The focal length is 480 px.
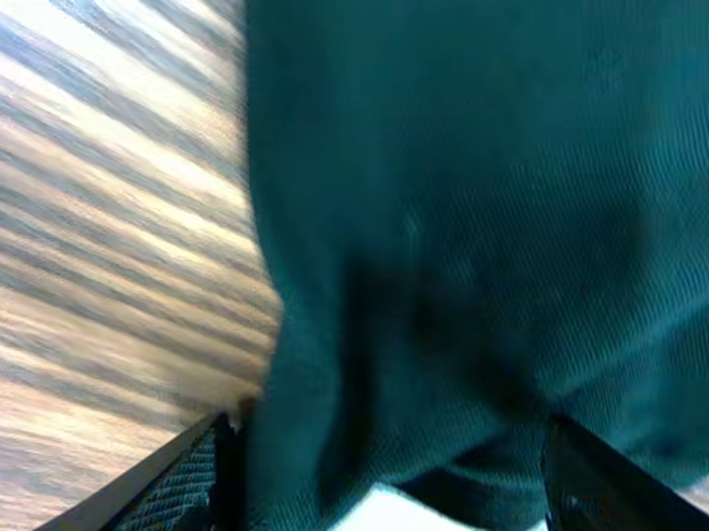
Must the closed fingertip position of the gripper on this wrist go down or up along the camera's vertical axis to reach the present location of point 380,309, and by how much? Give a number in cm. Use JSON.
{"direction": "up", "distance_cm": 2.5}

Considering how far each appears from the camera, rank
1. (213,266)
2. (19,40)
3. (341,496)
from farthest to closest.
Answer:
(341,496)
(213,266)
(19,40)

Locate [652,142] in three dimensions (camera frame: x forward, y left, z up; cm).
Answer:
(8.2, -5.4, 2.2)

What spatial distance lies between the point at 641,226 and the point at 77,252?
104 mm

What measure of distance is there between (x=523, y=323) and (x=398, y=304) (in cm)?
2.7

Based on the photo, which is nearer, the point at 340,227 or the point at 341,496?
the point at 340,227

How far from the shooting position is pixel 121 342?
0.316 feet

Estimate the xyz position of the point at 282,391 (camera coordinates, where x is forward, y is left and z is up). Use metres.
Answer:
(0.104, 0.015, -0.027)

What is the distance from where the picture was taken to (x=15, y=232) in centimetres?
8.2

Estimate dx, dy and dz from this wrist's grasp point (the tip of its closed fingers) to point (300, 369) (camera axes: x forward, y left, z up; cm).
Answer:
(0.6, 1.8, 1.2)

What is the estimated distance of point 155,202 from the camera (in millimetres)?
82

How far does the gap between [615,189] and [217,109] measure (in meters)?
0.07

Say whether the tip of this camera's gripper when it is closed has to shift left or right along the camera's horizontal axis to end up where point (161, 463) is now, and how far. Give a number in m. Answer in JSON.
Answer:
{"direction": "left", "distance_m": 0.035}

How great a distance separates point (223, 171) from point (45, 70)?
27 millimetres

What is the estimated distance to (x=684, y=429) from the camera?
0.12 metres

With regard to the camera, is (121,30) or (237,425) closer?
(121,30)

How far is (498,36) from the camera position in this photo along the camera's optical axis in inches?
2.76

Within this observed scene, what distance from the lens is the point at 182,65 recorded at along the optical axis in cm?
7.1

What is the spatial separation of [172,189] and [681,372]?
12.4cm

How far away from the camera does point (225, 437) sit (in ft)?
0.31

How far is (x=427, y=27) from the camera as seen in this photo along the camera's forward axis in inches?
2.71

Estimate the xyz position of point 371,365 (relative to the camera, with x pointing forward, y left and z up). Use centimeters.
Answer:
(10.0, -0.4, -2.1)

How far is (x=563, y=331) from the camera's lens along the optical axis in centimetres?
9.8

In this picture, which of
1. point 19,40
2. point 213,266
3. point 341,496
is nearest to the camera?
point 19,40

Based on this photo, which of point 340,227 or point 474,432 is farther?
point 474,432

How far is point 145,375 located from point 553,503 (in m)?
0.08

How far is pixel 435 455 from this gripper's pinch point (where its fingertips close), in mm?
21
